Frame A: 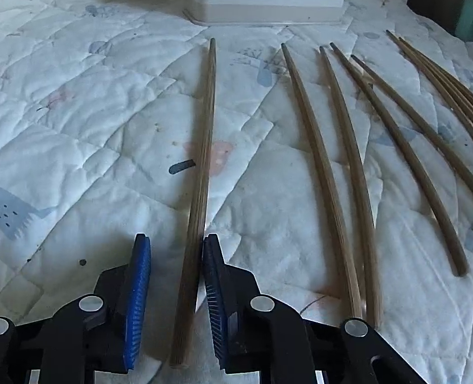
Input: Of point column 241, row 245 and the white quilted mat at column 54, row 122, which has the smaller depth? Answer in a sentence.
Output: Point column 241, row 245 is closer.
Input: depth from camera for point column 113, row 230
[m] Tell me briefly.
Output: Close to 0.126 m.
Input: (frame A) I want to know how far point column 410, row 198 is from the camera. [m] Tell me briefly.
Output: Approximately 0.163 m.
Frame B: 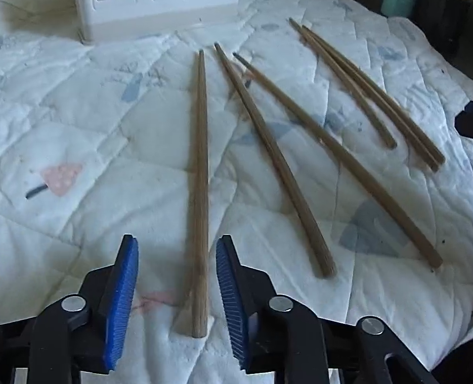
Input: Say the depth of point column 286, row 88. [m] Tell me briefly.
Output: 0.249 m.
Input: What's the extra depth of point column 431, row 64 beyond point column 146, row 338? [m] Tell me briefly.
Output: Roughly 0.233 m.
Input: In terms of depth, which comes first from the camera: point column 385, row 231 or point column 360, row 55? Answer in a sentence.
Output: Point column 385, row 231 sits closer.
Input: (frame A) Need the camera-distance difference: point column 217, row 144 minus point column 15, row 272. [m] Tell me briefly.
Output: Around 0.063 m deeper.
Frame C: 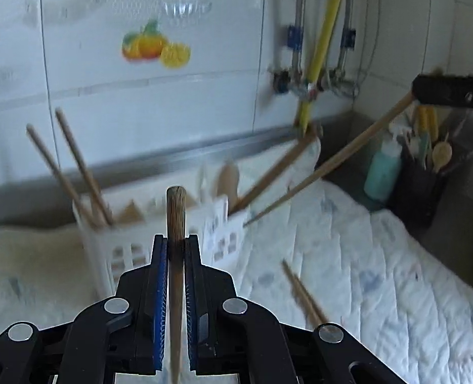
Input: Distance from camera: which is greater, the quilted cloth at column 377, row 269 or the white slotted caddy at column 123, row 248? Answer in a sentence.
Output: The quilted cloth is further away.
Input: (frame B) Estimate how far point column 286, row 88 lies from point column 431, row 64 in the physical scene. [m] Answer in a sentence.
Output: The distance is about 0.275 m.
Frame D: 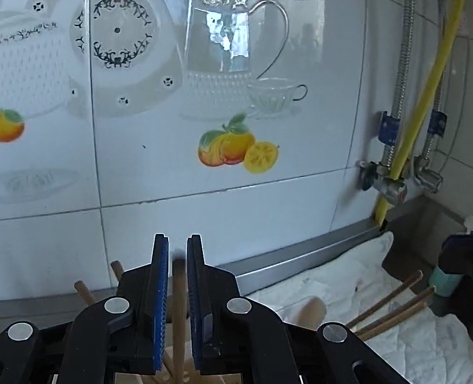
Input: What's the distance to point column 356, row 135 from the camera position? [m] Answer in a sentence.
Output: It's roughly 0.415 m from the lens.
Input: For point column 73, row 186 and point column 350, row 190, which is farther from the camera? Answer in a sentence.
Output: Point column 350, row 190 is further away.
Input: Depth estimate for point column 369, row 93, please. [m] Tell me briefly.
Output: Depth: 0.394 m.
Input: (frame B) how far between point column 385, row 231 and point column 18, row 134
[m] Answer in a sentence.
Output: They're about 0.250 m apart.
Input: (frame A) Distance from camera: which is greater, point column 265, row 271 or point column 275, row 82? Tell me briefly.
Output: point column 275, row 82
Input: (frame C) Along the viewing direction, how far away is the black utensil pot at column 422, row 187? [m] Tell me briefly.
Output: Estimated at 0.547 m.
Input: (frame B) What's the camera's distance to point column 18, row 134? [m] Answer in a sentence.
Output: It's about 0.177 m away.
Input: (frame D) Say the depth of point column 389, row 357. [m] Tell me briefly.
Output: Roughly 0.386 m.
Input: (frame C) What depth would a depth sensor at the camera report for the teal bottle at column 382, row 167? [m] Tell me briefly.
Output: Around 0.598 m.
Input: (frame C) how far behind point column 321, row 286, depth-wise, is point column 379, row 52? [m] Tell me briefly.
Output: by 0.196 m
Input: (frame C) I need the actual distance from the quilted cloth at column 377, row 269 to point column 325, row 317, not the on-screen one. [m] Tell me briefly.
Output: Roughly 0.137 m.
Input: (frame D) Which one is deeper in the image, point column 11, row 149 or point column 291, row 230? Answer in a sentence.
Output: Point column 291, row 230 lies farther out.
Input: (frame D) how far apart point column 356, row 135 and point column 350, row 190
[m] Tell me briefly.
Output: Approximately 0.090 m.
